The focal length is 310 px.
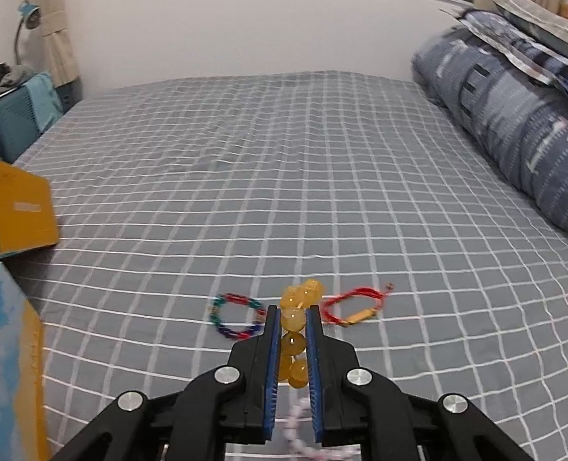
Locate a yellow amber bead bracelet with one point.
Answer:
(296, 330)

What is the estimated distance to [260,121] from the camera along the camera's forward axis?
2.703 ft

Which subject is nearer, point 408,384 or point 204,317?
point 408,384

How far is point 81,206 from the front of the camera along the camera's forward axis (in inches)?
21.13

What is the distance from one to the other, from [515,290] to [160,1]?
1.34m

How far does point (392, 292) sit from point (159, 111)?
89.2 cm

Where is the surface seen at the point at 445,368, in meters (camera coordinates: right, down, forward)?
(0.168, 0.144, 0.269)

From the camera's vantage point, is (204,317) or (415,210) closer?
(204,317)

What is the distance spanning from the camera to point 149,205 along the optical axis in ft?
1.73

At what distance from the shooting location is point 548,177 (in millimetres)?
424

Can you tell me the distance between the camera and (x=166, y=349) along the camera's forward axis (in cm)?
29.8

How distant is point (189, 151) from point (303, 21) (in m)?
0.67

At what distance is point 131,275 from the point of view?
1.274 ft

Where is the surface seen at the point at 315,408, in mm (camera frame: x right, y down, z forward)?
(7, 43, 65)

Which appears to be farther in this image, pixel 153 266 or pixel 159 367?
pixel 153 266

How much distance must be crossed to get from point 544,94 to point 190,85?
109.1 cm

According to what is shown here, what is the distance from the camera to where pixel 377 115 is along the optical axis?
32.72 inches

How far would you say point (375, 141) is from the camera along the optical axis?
728 millimetres
